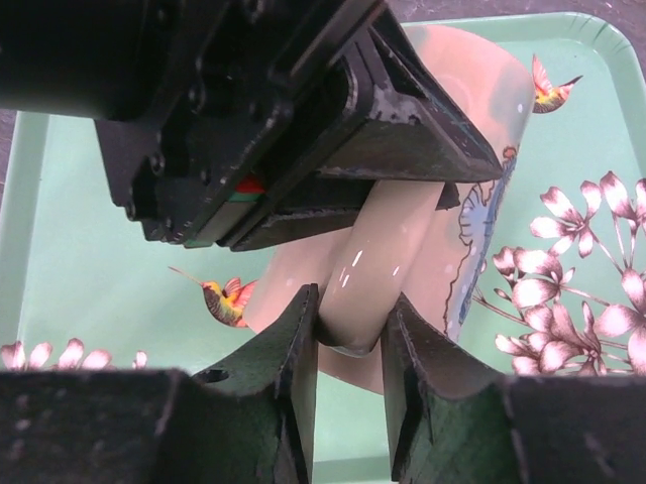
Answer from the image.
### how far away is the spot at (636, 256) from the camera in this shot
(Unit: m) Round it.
0.27m

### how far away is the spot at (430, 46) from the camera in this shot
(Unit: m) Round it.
0.17m

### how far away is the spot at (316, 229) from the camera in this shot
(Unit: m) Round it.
0.12m

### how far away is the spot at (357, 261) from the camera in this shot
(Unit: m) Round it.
0.12m

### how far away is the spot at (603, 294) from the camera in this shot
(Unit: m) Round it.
0.27m

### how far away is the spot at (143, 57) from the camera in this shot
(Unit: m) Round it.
0.08m

